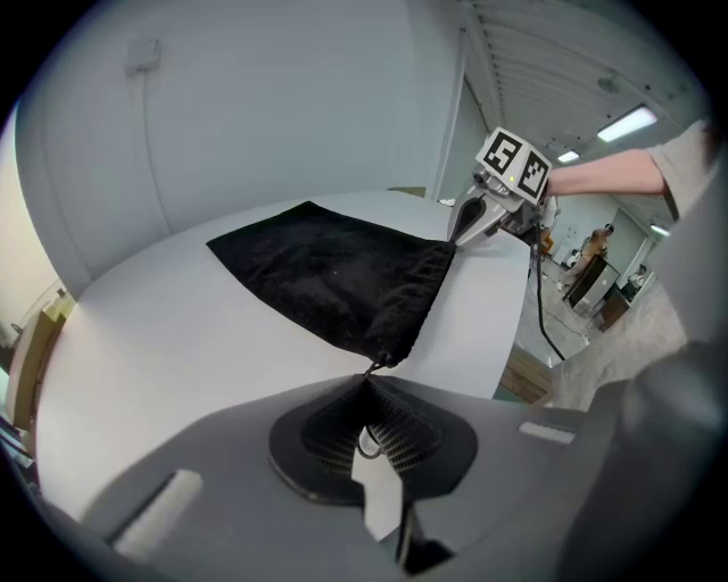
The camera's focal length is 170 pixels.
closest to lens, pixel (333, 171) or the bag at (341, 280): The bag at (341, 280)
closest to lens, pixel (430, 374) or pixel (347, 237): Pixel (430, 374)
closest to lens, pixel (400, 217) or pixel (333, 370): Pixel (333, 370)
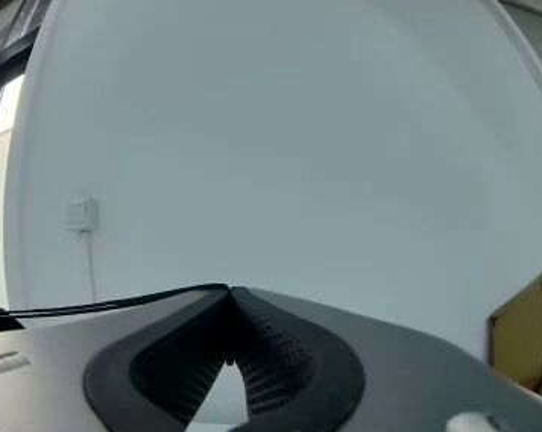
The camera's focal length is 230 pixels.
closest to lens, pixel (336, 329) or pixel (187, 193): Pixel (336, 329)
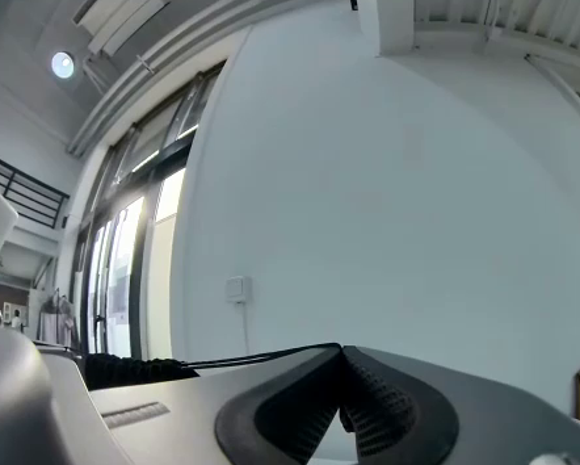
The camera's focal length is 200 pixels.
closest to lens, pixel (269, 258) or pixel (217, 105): Pixel (269, 258)
